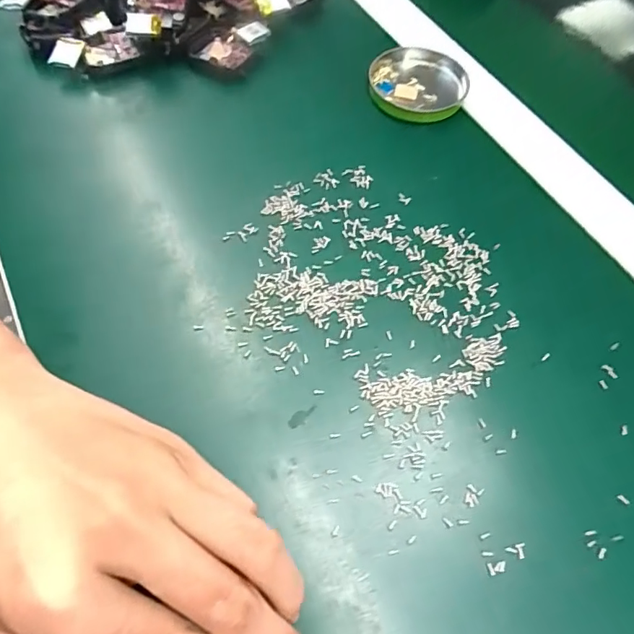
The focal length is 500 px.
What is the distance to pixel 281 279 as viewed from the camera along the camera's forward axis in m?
0.263

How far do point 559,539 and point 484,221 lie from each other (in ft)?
0.549

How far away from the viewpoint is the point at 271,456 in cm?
21.9

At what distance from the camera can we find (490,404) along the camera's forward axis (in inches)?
9.20

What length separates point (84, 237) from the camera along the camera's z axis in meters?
0.326

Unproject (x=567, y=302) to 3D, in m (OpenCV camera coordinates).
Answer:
(0.133, -0.007, 0.263)

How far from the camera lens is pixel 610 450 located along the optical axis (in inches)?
8.87

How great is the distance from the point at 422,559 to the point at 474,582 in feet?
0.071

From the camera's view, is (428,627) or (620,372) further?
(620,372)

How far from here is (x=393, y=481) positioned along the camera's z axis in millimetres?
215

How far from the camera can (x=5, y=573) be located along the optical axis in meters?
0.129

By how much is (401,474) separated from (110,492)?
0.122 metres

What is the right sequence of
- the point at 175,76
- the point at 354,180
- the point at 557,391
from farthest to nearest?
the point at 175,76 → the point at 354,180 → the point at 557,391

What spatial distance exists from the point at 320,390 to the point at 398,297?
6.6 centimetres

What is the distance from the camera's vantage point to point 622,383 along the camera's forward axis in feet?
0.787

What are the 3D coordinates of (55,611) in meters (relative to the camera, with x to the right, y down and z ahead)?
(-0.066, 0.075, 0.127)

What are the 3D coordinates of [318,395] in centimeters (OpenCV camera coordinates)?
(0.1, 3.7, 23.3)

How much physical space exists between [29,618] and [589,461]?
21.8 centimetres

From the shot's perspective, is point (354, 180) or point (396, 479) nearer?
point (396, 479)

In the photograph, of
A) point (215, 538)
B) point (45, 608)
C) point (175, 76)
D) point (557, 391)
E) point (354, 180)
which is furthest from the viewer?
point (175, 76)

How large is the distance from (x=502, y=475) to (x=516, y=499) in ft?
0.035

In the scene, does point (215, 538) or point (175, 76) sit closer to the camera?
point (215, 538)

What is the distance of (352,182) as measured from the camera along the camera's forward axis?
0.298 meters
